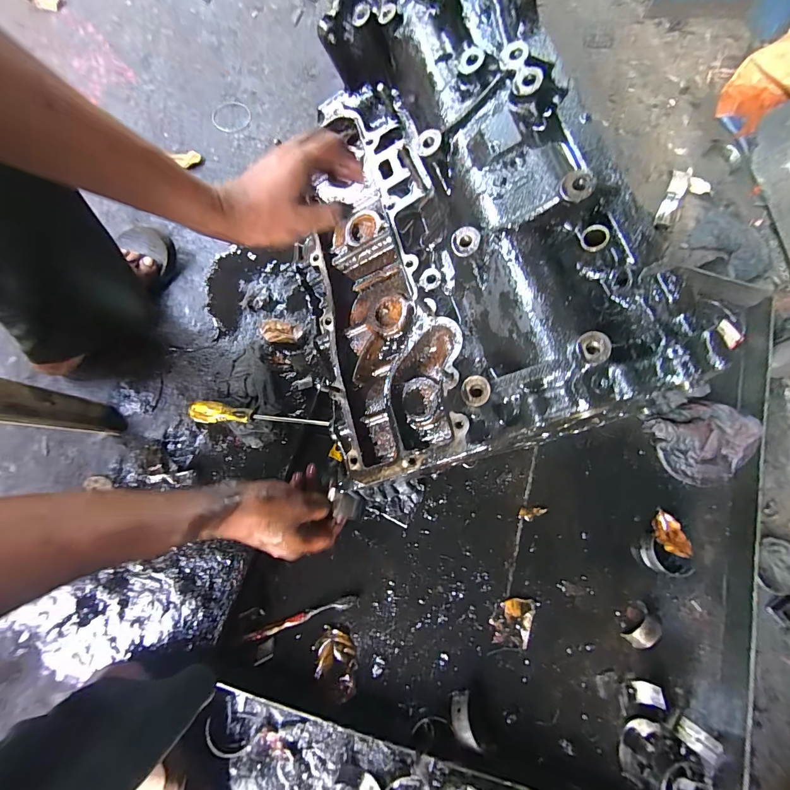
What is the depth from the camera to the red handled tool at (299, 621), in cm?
52.3
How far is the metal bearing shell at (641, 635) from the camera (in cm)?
53.7
